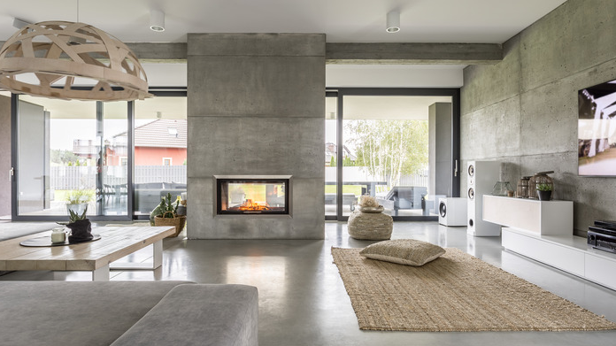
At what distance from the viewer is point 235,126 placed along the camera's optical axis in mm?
5363

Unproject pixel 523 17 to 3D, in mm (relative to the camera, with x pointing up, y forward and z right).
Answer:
(2029, 4667, 2807)

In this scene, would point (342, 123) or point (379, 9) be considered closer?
point (379, 9)

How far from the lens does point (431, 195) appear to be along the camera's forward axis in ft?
23.4

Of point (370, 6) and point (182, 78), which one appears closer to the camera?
point (370, 6)

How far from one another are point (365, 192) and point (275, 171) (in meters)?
2.29

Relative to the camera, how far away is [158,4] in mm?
4439

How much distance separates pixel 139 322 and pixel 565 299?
3.06 metres

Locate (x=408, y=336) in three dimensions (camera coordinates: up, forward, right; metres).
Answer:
(-0.97, 2.18, 0.60)

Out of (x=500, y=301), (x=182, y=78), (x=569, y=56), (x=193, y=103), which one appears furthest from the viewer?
(x=182, y=78)

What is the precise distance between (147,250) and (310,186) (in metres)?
2.32

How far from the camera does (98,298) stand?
1.43 m

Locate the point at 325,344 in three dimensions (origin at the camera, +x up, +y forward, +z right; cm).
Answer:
(-97, 208, 10)

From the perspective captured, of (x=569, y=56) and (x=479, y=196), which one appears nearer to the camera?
(x=569, y=56)

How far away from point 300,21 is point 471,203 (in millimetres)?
3828

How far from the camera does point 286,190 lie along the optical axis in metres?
5.45

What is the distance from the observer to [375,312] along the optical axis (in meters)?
2.52

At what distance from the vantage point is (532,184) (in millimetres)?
4416

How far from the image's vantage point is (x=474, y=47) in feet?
18.5

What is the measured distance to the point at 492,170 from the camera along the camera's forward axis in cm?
572

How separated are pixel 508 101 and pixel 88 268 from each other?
559 cm

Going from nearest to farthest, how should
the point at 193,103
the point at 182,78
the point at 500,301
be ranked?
the point at 500,301 → the point at 193,103 → the point at 182,78

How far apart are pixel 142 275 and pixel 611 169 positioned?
458cm
